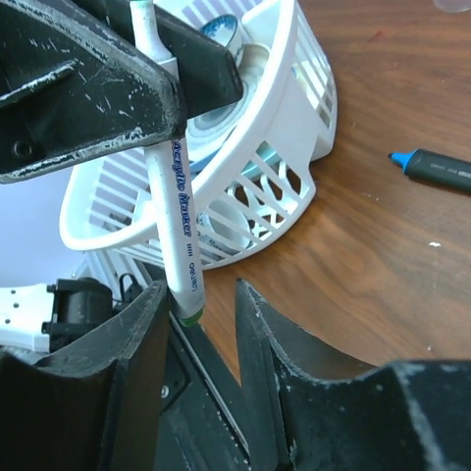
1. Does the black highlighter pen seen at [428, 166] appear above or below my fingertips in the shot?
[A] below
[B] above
B
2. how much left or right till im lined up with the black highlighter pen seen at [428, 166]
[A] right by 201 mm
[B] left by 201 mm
A
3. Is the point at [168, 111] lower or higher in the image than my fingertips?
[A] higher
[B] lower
A
